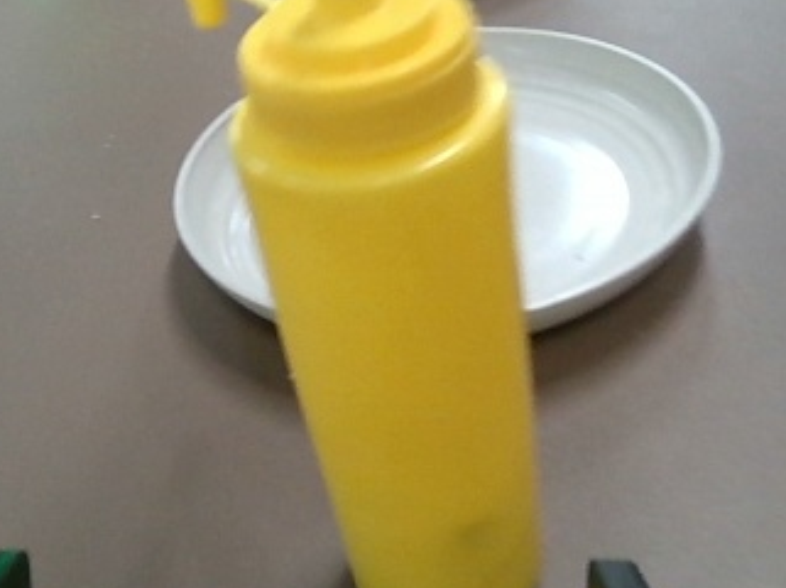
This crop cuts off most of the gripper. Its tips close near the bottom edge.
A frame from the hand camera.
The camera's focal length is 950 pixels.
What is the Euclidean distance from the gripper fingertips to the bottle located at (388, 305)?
50 mm.

